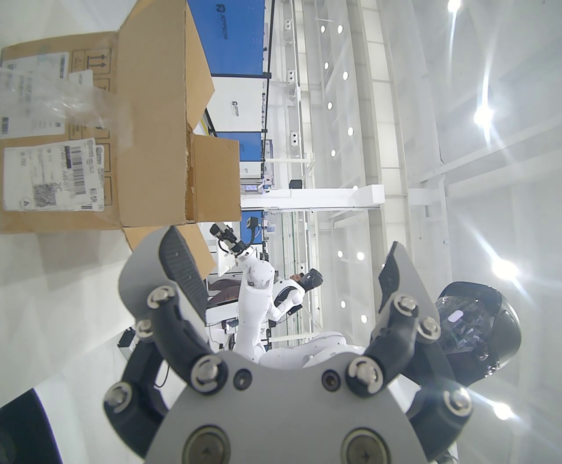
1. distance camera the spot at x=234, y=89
2.93 meters
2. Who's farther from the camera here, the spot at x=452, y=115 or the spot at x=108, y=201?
the spot at x=452, y=115
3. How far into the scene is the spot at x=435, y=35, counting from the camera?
3.83 meters
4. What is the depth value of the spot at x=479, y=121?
3.49 meters
